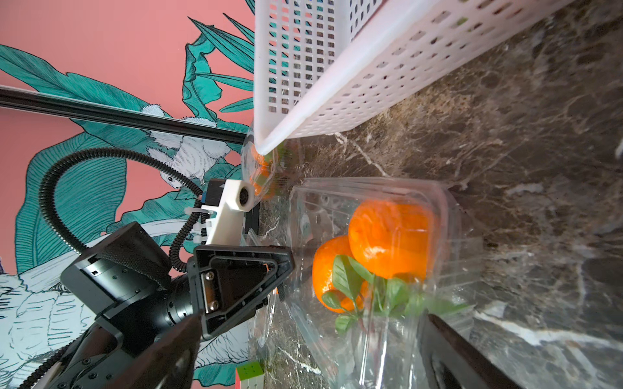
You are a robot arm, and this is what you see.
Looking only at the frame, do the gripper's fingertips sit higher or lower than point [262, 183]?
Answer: In the frame, the gripper's fingertips appear lower than point [262, 183].
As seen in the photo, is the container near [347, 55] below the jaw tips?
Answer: No.
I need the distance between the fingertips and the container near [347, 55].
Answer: 10.9 centimeters away.
